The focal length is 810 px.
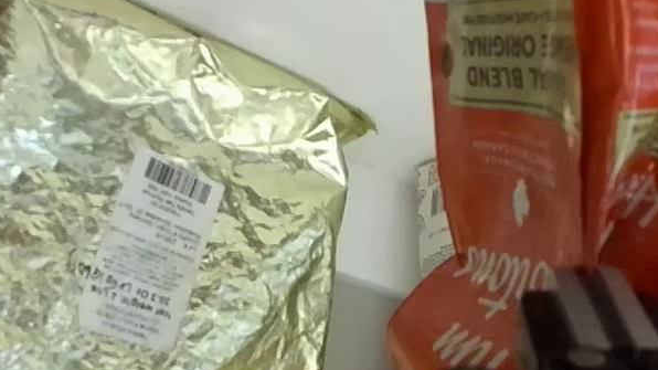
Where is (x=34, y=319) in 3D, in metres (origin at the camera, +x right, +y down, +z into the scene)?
(-0.152, 0.071, 0.442)

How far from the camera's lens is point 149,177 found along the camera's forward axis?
494 mm

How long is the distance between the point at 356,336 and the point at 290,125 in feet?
0.542

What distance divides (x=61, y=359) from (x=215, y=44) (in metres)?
0.206

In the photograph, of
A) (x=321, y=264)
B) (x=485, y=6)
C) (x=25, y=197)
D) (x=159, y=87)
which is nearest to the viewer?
(x=485, y=6)

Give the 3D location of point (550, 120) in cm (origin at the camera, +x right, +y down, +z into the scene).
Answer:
(4.6, -1.3, 16.4)

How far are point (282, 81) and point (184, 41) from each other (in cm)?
6.6

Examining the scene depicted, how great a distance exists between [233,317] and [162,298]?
0.149 ft

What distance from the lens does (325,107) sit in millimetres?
553

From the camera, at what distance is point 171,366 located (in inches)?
18.80

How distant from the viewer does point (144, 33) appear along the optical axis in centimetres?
49.8

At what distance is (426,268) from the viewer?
575mm

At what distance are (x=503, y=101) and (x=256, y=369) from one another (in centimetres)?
36.8

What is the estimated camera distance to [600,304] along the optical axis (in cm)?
14.6

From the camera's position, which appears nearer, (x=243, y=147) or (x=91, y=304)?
(x=91, y=304)

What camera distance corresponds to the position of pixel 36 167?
1.513ft

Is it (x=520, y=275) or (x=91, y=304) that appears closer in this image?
(x=520, y=275)

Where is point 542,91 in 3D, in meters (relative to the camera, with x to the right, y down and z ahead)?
(0.044, -0.019, 0.164)

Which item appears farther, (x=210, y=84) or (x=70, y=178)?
(x=210, y=84)

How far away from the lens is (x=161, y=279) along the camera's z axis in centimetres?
48.7

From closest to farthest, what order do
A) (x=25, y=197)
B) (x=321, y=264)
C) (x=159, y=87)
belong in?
1. (x=25, y=197)
2. (x=159, y=87)
3. (x=321, y=264)

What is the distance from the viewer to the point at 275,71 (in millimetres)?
535

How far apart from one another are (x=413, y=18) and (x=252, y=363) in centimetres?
23.3
